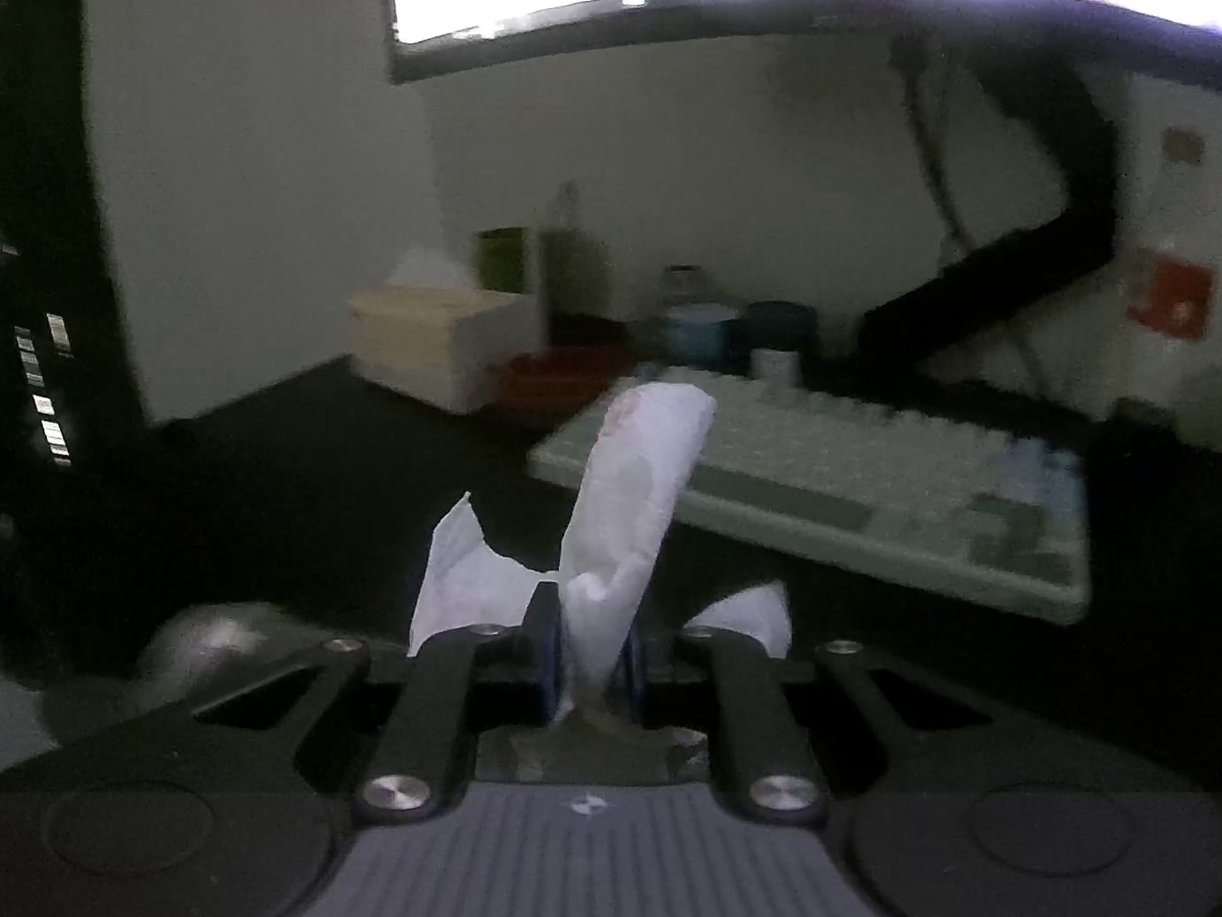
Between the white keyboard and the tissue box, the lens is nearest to the white keyboard.
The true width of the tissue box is 9.6 cm.
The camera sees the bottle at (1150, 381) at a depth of 31.4 cm.
